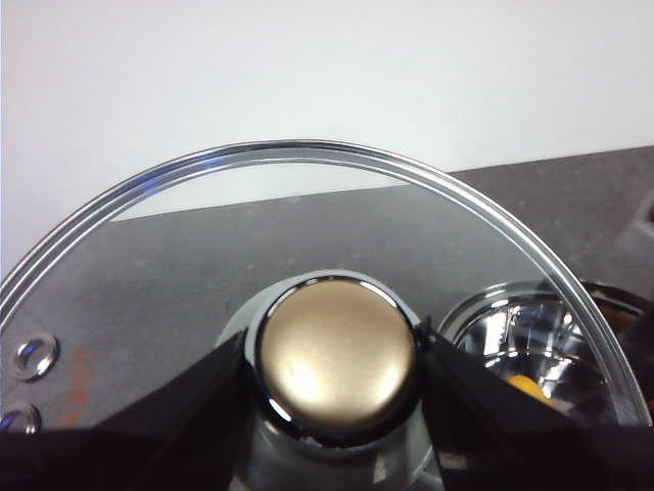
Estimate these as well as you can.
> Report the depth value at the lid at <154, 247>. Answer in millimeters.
The lid at <154, 247> sits about 794 millimeters away.
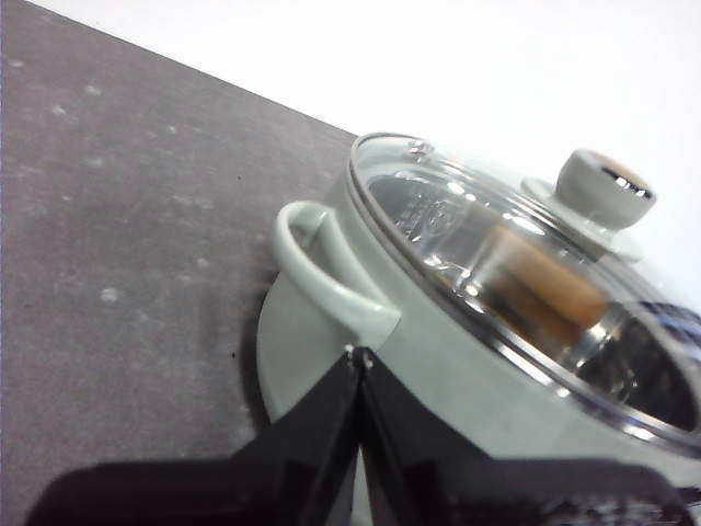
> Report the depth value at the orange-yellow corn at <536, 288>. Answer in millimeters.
The orange-yellow corn at <536, 288> sits about 318 millimeters away.
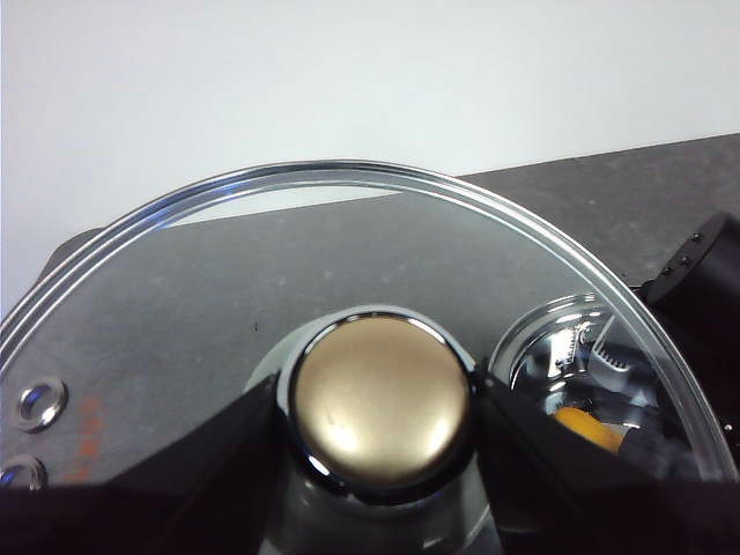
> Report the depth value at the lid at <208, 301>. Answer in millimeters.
The lid at <208, 301> sits about 713 millimeters away.
